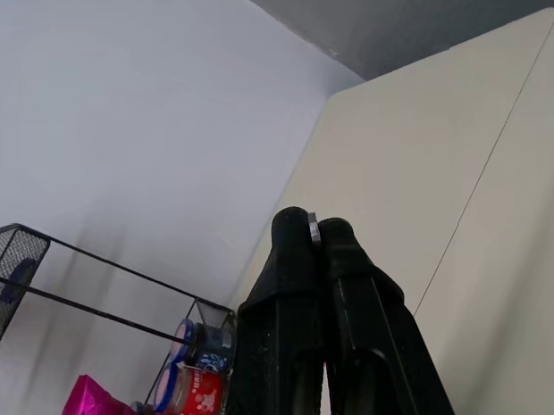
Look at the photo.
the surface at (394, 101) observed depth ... 42 centimetres
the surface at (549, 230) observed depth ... 19 centimetres
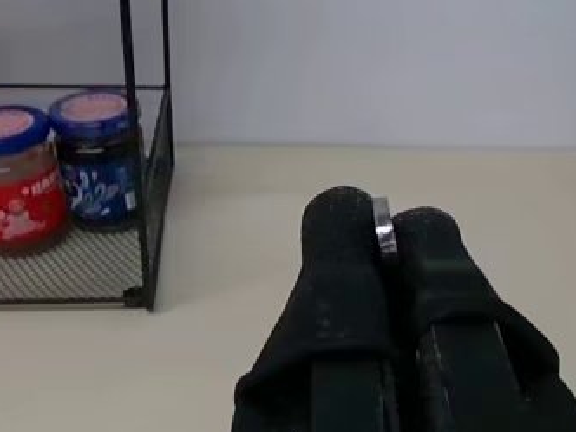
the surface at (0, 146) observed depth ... 40 centimetres
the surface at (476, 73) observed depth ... 58 centimetres
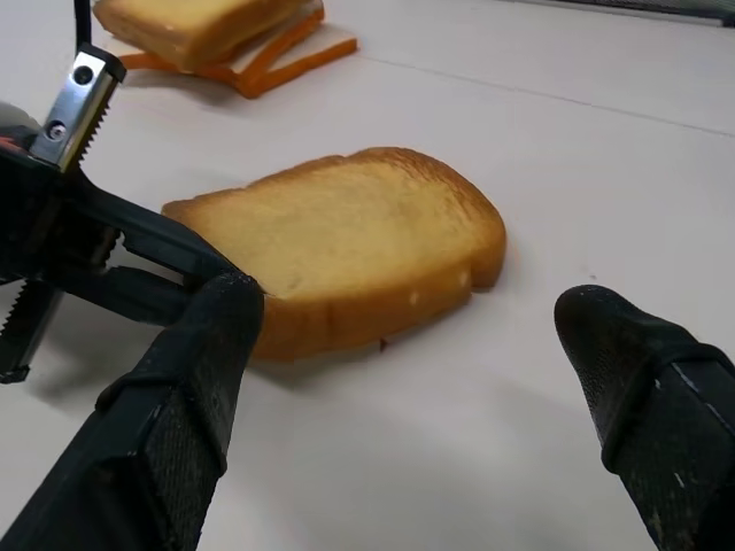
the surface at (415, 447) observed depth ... 15 centimetres
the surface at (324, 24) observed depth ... 39 centimetres
